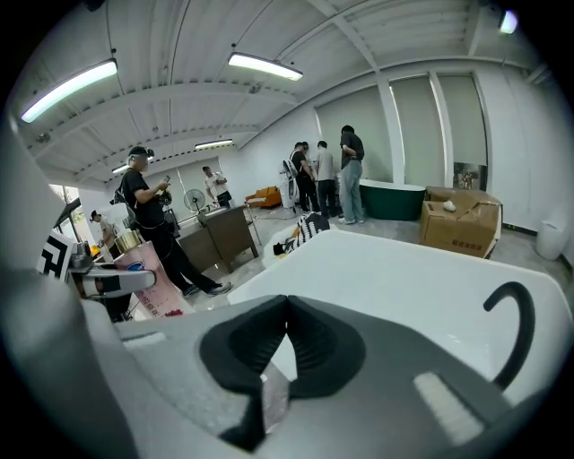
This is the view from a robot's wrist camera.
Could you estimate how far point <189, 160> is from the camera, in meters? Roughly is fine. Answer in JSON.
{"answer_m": 4.30}
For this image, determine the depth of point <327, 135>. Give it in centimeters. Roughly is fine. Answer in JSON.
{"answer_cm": 285}
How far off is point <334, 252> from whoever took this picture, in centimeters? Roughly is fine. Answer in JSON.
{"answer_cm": 73}
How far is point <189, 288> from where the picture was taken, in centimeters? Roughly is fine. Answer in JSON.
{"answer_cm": 139}
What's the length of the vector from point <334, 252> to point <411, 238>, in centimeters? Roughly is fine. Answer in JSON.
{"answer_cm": 154}
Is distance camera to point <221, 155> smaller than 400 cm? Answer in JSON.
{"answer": false}
